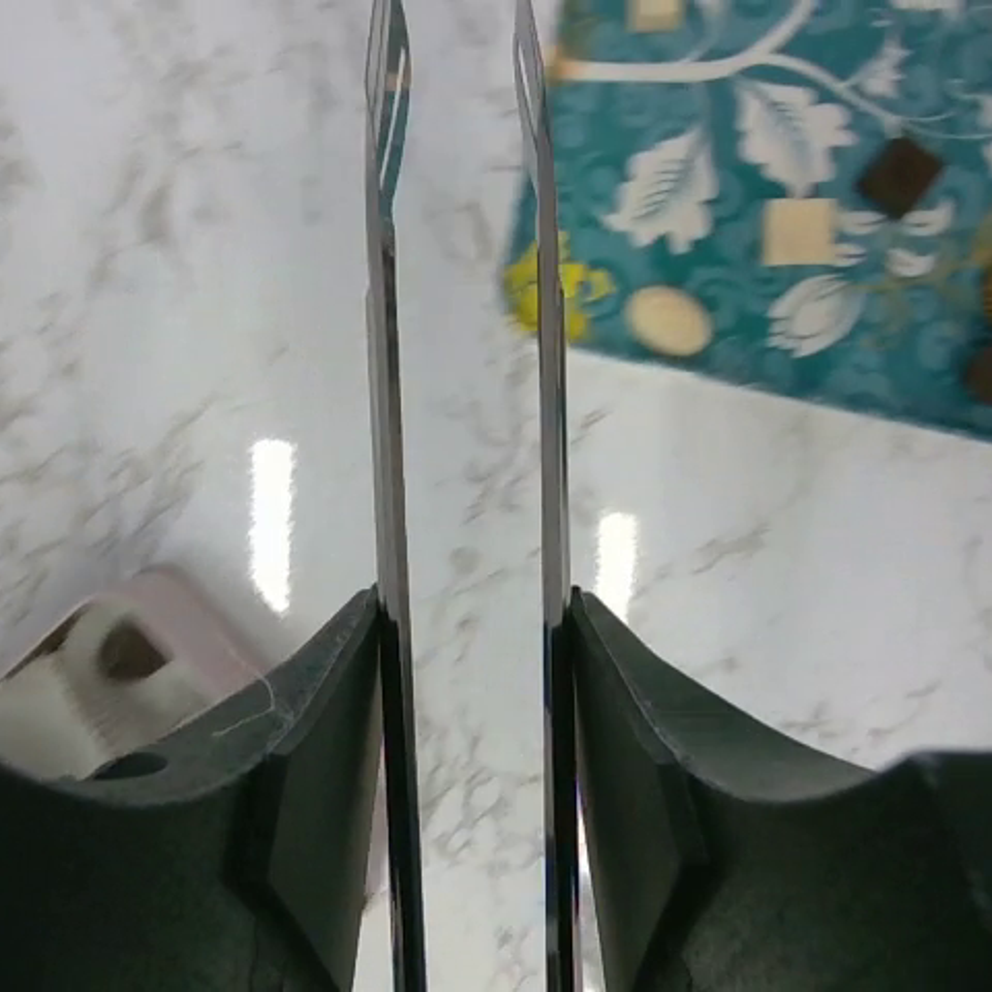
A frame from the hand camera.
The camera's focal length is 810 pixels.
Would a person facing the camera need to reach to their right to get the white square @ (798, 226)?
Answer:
No.
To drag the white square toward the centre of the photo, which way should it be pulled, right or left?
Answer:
Left.
